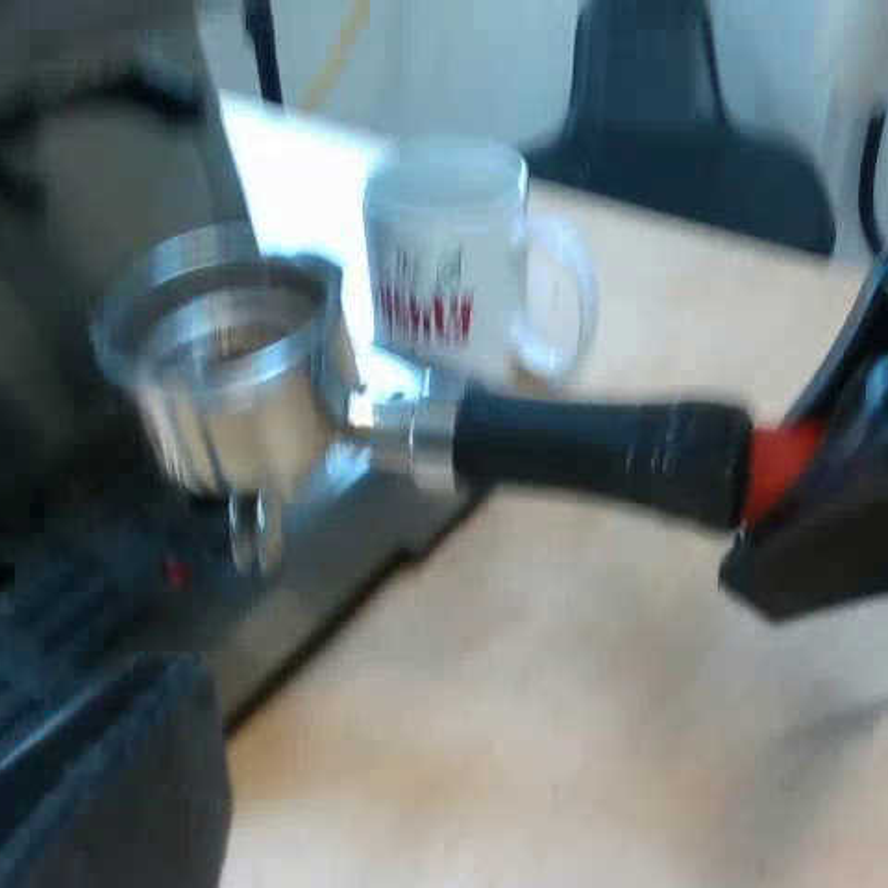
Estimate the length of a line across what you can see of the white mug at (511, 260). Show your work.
True size ≈ 10.7 cm
Opposite edges: (369, 260), (589, 260)
Size in the image = 589 - 369 = 220 px
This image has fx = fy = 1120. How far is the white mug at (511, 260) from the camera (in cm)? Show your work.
Distance = focal length × true size / size in the image = 1120 × 10.7 / 220 = 54.5 cm
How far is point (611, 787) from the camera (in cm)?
39.1
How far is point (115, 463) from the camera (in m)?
0.440
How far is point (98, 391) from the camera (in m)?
0.464
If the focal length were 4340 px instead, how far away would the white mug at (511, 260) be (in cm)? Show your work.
Distance = focal length × true size / size in the image = 4340 × 10.7 / 220 = 211.1 cm
